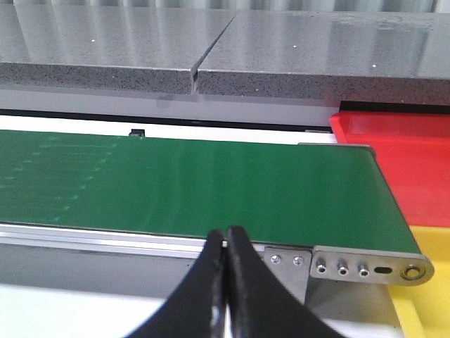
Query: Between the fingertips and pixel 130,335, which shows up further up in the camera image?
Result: the fingertips
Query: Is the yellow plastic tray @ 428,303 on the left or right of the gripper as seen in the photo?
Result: right
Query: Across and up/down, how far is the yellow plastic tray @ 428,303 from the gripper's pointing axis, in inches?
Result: right 6.6 in, down 5.6 in
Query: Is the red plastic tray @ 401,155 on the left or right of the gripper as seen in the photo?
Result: right
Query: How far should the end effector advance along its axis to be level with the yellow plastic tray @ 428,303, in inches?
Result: 5.2 in
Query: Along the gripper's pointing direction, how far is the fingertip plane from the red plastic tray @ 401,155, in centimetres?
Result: 36.1 cm
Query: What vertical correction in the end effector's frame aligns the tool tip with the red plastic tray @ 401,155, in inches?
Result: down 3.7 in
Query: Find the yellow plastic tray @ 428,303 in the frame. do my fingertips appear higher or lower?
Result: higher
